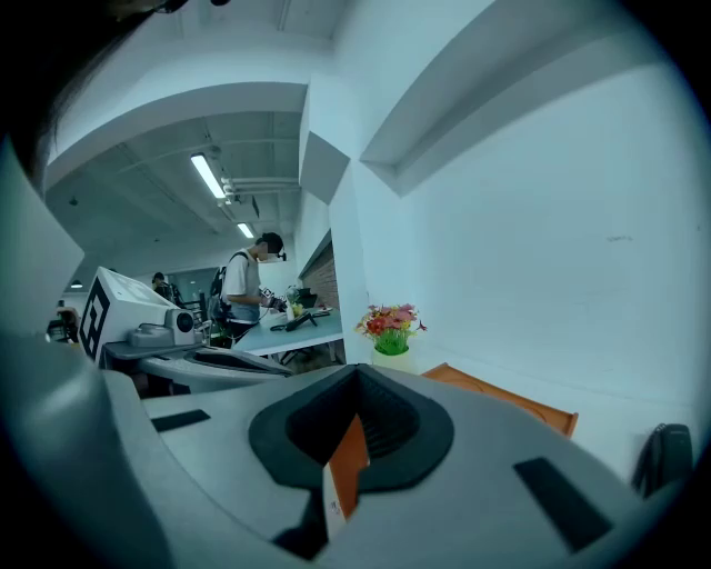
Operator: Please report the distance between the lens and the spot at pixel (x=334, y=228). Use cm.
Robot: 84.3 centimeters
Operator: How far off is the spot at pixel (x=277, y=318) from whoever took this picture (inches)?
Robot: 58.0 inches
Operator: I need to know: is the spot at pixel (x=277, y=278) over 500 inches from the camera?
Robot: No
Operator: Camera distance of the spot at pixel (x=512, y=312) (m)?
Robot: 0.301 meters
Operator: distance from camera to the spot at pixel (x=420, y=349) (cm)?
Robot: 54.1 centimeters
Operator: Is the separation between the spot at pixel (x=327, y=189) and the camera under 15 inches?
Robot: No
